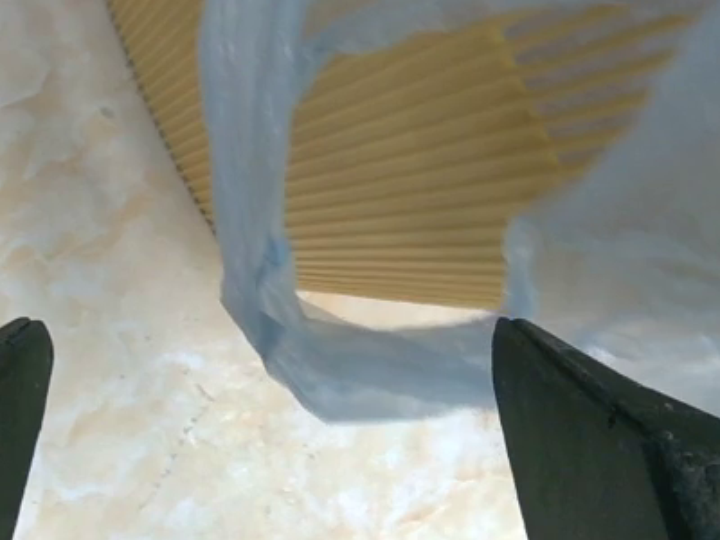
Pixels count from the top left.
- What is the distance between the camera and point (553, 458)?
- 12.2 cm
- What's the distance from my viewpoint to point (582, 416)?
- 11.2 cm
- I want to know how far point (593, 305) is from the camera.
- 16.8 cm
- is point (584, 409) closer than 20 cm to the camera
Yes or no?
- yes
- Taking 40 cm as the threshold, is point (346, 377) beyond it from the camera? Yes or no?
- no
